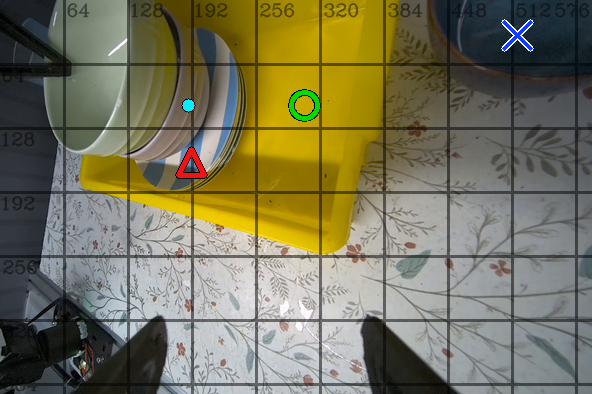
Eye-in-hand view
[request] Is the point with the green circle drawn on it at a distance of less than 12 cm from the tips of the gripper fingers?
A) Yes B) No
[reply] B)
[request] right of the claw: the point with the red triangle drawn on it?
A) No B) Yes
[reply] A)
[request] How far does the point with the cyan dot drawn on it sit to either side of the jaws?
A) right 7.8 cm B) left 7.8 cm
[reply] B)
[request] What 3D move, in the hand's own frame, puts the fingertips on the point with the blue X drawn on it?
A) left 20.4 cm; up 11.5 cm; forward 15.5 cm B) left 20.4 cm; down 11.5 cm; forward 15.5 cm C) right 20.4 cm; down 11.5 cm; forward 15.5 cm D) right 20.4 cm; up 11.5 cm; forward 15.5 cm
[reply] D)
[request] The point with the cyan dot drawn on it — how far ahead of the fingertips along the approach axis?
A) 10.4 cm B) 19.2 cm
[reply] B)
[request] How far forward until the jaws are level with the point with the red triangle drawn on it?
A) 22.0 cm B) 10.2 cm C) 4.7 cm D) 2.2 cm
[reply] A)
